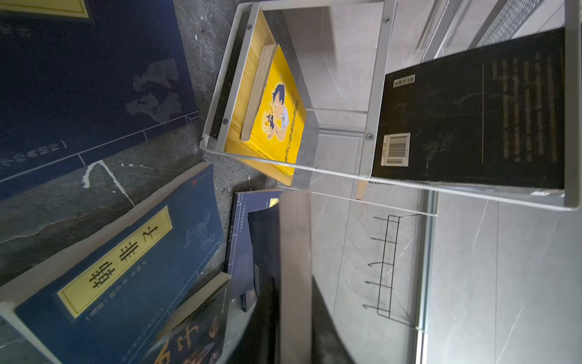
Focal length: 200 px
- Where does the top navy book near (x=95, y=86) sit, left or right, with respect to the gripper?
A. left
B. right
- A
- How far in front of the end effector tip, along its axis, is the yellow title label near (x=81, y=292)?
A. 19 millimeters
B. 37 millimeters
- B
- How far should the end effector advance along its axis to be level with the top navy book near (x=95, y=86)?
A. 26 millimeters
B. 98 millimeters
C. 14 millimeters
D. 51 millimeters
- B
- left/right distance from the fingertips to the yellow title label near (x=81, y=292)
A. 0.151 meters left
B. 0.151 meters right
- A
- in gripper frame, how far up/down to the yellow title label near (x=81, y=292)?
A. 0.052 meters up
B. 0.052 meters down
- B
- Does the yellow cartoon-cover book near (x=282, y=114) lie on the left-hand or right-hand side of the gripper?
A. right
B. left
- B
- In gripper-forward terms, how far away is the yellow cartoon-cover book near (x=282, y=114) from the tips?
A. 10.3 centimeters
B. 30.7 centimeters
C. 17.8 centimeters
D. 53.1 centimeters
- B
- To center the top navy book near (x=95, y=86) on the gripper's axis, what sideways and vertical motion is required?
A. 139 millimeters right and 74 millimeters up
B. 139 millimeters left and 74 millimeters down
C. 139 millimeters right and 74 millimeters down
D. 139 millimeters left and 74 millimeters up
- D
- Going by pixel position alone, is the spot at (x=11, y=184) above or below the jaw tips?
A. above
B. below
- A
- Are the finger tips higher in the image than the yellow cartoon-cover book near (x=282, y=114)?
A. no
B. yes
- A
